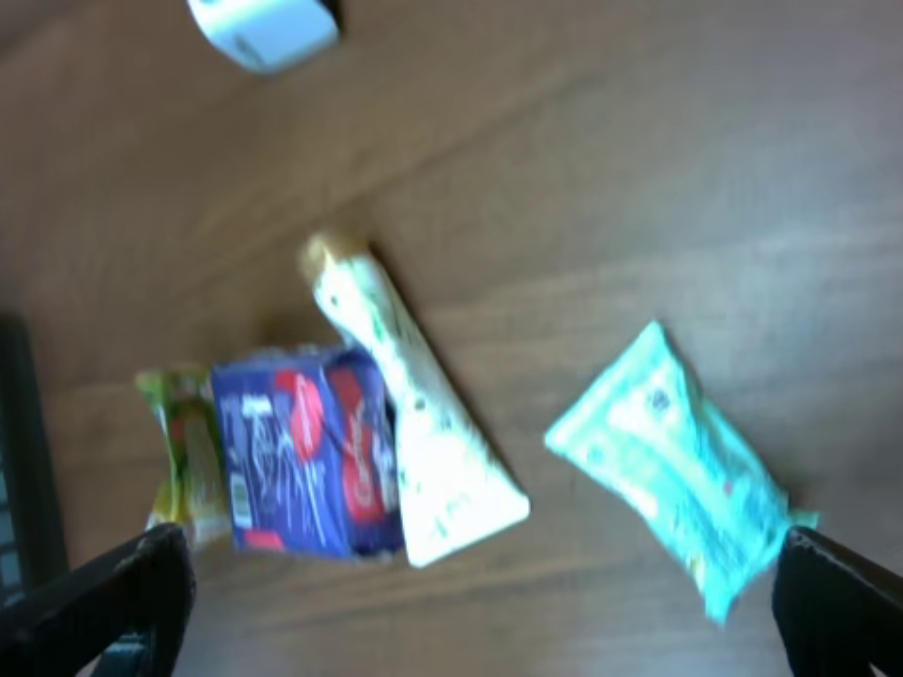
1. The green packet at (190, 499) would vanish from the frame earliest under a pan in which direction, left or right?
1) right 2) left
1
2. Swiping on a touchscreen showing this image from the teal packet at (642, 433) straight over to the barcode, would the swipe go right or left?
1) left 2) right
1
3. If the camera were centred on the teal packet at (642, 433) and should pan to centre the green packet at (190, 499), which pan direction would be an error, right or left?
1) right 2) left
1
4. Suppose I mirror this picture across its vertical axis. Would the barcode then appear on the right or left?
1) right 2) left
1
